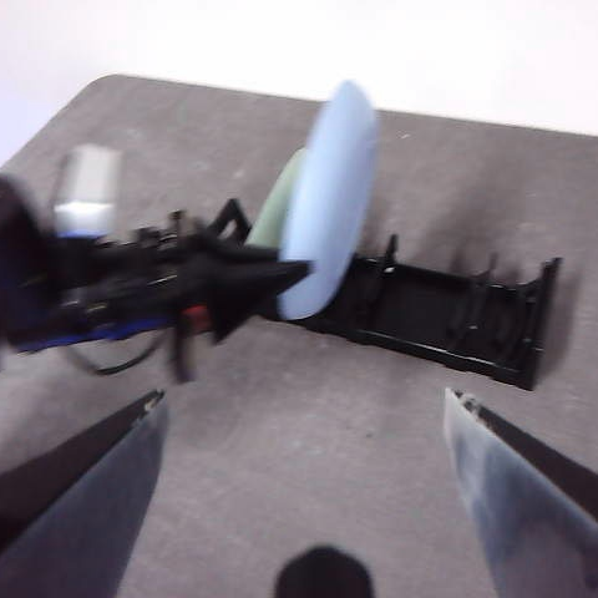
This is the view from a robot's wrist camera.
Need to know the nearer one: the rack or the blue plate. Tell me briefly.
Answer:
Should be the blue plate.
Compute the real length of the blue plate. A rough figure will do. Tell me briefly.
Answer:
Best guess, 0.20 meters.
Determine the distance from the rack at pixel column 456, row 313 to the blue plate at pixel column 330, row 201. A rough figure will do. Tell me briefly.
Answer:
Close to 0.27 meters.
